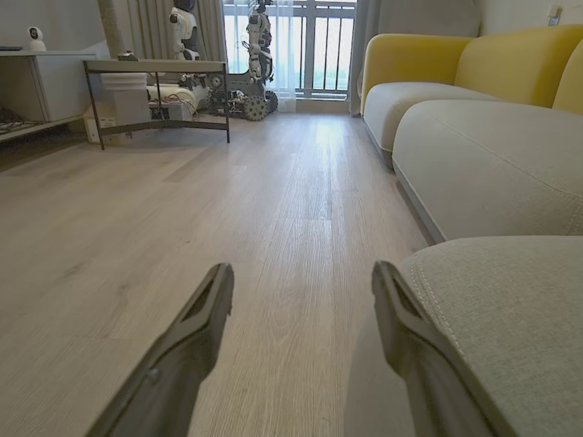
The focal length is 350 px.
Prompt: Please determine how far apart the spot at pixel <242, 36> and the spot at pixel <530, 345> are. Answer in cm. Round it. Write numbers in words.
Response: three hundred sixty-three centimetres

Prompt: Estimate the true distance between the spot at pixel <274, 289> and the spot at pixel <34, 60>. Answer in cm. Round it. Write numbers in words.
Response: one hundred seventy-six centimetres

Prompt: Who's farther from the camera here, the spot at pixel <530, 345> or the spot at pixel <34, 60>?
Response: the spot at pixel <34, 60>

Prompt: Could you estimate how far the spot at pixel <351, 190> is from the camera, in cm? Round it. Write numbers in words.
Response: one hundred forty-five centimetres

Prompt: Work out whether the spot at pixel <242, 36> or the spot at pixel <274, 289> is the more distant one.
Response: the spot at pixel <242, 36>

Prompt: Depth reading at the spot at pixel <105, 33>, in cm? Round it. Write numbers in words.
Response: two hundred forty-seven centimetres

